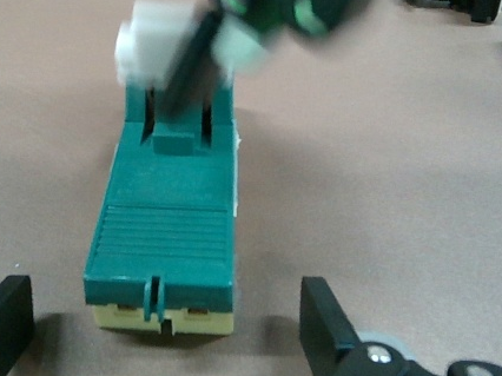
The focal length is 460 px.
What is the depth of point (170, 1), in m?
0.329
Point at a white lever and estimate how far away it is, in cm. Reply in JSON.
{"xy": [153, 45], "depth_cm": 14.7}
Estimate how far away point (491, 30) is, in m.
0.302
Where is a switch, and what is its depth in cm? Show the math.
Location: (165, 225)
Edge pixels: (157, 331), (163, 124)
Span in pixels = √((163 - 157)² + (331 - 124)²) = 207 px
Physical span ≈ 6.8 cm
Distance from the camera = focal length · physical span / span in pixels = 460 · 6.8 / 207 = 15.1 cm
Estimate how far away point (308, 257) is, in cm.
16.7
